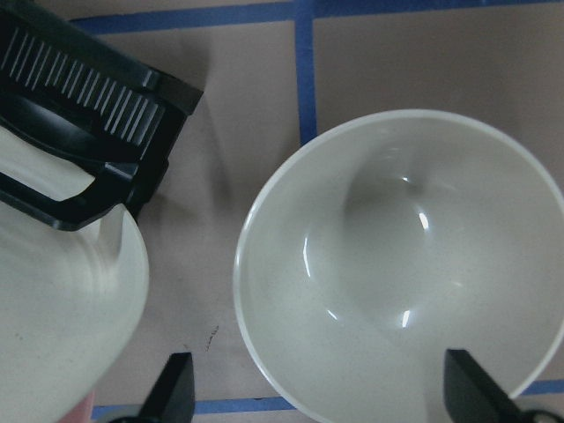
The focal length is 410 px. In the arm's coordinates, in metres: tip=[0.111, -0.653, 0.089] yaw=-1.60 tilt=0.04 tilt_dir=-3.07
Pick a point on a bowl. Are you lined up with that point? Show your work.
Bowl: at (402, 241)
Spot straight below the gripper: (305, 288)
Offset right in the picture ≈ 0.058 m
Offset up in the picture ≈ 0.025 m
Picture right, in the arm's axes = (cos(yaw), sin(yaw)) = (cos(-1.60), sin(-1.60)) = (-0.029, -1.000)
Picture up, in the arm's axes = (-sin(yaw), cos(yaw)) = (1.000, -0.029)
Move = offset right · picture right + offset up · picture up = 0.058 · (-0.029, -1.000) + 0.025 · (1.000, -0.029) = (0.023, -0.059) m
Target = tip + move = (0.111, -0.653) + (0.023, -0.059) = (0.134, -0.712) m
Length of the move = √(0.023² + (-0.059)²) = 0.063 m
Lined up (within 0.02 m)? 0.063 ≥ 0.02, so no
